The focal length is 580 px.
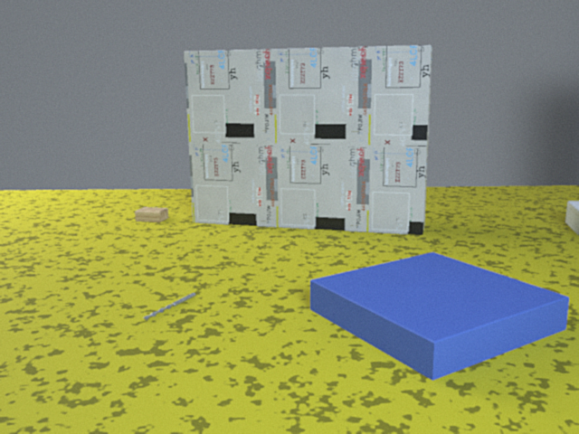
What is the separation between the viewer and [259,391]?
328 mm

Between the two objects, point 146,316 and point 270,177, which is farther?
point 270,177

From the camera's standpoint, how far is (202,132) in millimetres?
684

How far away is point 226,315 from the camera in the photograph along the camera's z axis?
1.427 ft

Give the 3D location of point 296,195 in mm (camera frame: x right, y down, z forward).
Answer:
(8, -25, 672)

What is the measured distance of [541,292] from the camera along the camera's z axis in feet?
1.326

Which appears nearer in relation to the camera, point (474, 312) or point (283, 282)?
point (474, 312)

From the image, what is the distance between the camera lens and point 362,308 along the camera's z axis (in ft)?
1.263

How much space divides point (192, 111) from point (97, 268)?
0.227 meters

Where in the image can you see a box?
[438,311]

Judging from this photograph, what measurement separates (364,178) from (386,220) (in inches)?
2.09

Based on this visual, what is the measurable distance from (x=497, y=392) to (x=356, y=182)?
356mm

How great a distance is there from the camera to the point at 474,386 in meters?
0.331

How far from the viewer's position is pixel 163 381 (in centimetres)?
34.1

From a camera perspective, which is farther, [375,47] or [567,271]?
[375,47]

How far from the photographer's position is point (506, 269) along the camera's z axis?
1.733ft

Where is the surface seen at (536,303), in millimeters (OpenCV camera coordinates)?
(164, 57, 385)

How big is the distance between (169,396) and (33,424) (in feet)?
0.228
